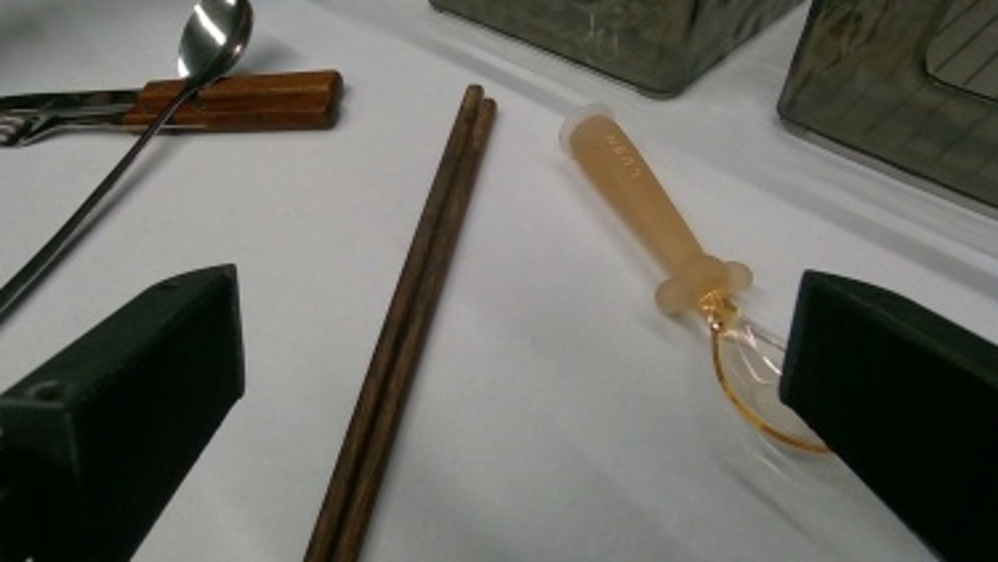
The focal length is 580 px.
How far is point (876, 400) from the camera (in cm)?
7.1
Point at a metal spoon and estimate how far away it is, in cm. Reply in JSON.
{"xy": [219, 25], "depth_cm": 26.4}
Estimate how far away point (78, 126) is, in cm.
26.4
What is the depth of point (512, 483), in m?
0.134
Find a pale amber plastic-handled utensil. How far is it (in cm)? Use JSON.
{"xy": [703, 278], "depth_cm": 15.4}
